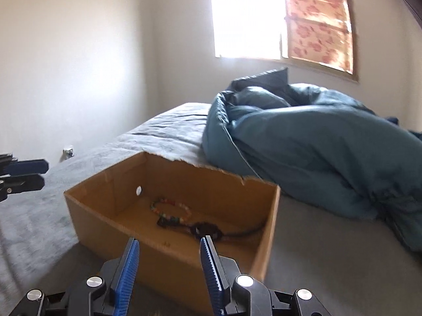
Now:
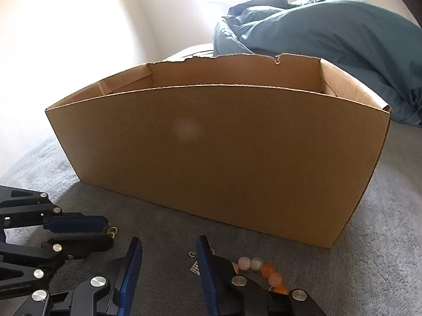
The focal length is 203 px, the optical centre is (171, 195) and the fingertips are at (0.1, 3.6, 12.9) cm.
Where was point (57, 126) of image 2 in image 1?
[73, 210]
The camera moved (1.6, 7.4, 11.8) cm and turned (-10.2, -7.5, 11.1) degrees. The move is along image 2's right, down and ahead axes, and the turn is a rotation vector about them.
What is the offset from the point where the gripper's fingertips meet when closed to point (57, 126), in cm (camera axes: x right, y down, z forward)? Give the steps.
In image 1: (73, 210)
Lens distortion: too large to triangulate
Estimated depth ~ 19.0 cm
Right of the camera ~ -12.7 cm
Down from the camera ~ -7.7 cm
Offset = (right, down, depth) - fingertips = (-12.7, -7.7, 19.0) - (0.1, 3.6, 12.9) = (-12.8, -11.3, 6.1) cm
Between the fingers? no
